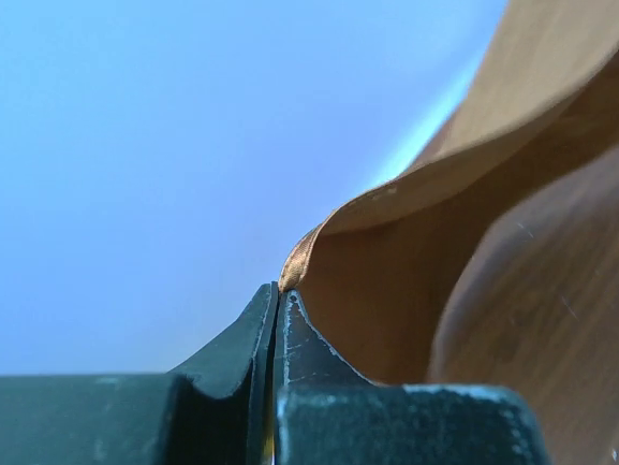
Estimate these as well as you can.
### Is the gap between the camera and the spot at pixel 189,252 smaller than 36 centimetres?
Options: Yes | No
No

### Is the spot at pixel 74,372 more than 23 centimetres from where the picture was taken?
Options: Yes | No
Yes

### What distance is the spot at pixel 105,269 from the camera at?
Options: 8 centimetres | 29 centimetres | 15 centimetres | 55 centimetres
55 centimetres

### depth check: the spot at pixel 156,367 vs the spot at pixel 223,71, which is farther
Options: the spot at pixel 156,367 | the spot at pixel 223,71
the spot at pixel 156,367

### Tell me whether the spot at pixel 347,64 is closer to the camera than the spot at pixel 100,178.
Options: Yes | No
No

